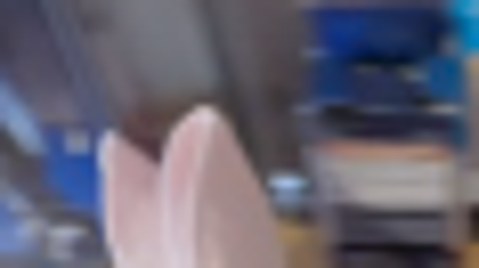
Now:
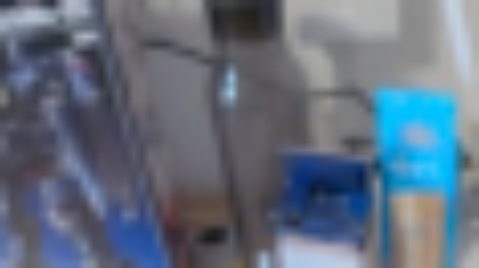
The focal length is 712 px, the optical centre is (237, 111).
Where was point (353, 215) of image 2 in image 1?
[434, 91]
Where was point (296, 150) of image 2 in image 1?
out of view
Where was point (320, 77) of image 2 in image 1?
out of view
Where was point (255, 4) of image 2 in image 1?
out of view
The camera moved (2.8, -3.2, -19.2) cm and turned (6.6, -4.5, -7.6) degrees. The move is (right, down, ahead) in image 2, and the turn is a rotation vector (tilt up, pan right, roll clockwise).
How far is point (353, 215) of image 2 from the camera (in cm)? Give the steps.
Same point in image 1: (434, 91)
Lens distortion: too large to triangulate
Depth ≈ 48.7 cm
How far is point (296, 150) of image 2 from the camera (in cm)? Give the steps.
Same point in image 1: out of view, so can't triangulate
Depth ≈ 50.6 cm
